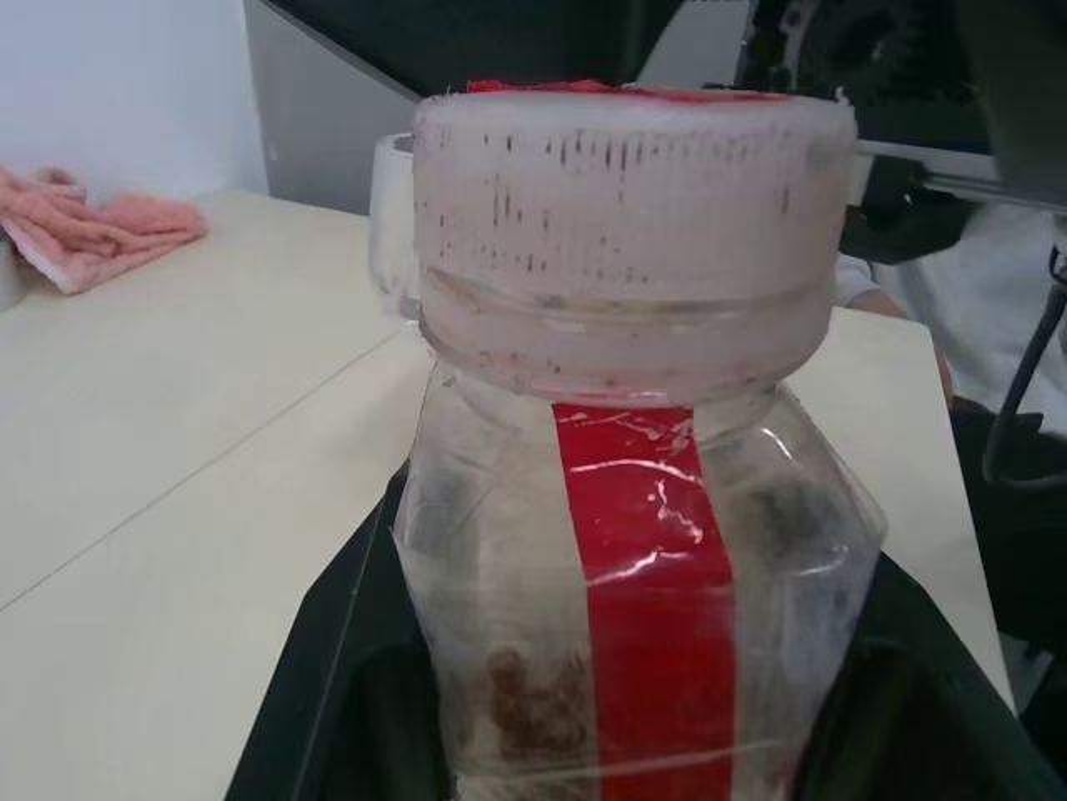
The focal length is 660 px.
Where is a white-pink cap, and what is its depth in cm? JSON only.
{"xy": [569, 209], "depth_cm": 5.5}
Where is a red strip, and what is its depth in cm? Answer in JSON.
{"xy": [657, 696], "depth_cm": 5.8}
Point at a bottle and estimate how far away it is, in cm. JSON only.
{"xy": [684, 518], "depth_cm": 5.7}
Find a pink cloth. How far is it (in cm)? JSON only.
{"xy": [84, 246], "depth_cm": 51.5}
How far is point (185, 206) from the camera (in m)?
0.61
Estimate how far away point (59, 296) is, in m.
0.50
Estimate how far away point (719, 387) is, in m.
0.06
